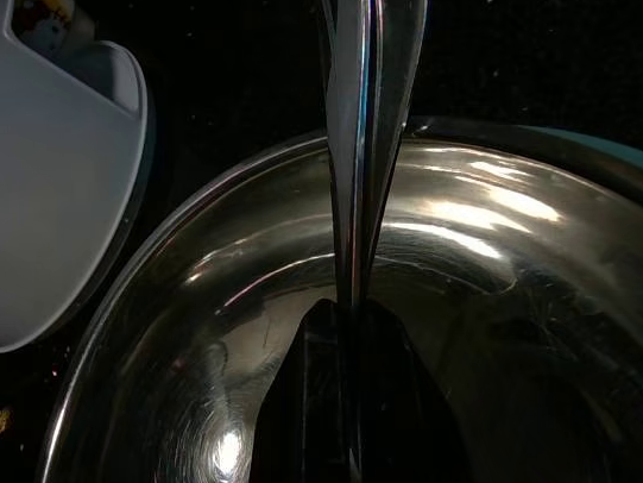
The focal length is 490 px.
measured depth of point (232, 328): 0.142 m
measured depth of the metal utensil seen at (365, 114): 0.076 m
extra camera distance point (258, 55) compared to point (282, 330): 0.111 m
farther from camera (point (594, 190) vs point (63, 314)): point (63, 314)
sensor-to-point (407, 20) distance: 0.074 m
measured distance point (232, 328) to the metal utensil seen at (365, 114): 0.087 m
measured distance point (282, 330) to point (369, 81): 0.085 m
